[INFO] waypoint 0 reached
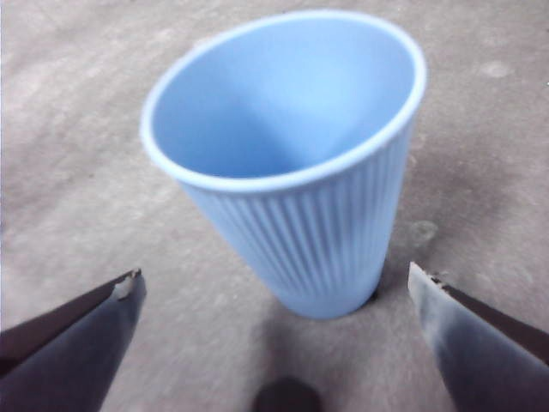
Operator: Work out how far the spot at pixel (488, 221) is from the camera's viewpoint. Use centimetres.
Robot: 19.1
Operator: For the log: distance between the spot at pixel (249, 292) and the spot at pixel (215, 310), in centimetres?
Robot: 1.8
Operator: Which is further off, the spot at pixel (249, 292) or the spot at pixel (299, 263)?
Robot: spot at pixel (249, 292)
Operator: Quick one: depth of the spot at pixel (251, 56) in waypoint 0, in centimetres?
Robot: 13.5
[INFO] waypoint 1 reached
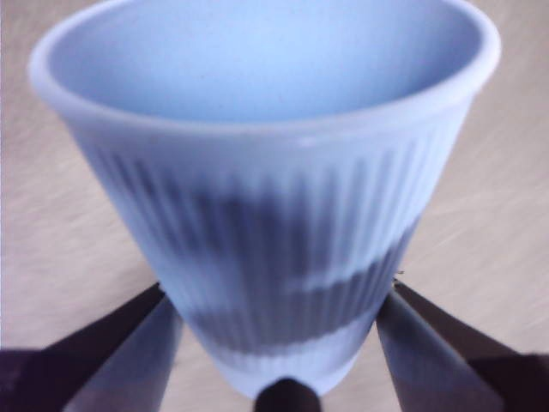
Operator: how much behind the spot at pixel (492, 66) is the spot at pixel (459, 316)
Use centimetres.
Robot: 27.4
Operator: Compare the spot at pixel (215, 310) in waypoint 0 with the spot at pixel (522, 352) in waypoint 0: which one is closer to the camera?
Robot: spot at pixel (522, 352) in waypoint 0
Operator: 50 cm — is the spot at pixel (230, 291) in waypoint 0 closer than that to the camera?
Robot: Yes.
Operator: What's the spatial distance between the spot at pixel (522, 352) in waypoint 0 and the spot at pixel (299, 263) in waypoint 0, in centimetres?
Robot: 6.1
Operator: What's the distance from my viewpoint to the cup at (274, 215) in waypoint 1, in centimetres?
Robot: 6.0
